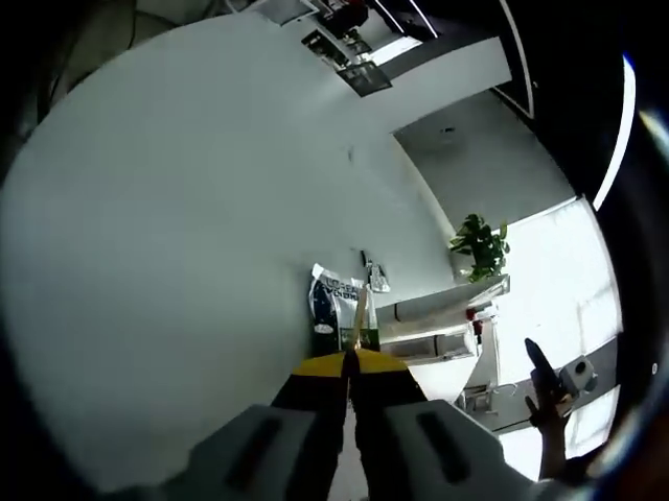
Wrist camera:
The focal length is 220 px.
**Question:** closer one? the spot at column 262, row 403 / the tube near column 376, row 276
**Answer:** the spot at column 262, row 403

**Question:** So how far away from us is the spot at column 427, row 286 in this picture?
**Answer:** about 52.6 centimeters

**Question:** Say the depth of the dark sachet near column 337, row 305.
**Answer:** about 23.3 centimeters

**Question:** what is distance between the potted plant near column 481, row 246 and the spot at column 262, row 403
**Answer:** about 108.3 centimeters

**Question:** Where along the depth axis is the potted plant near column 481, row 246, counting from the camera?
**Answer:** about 90.4 centimeters

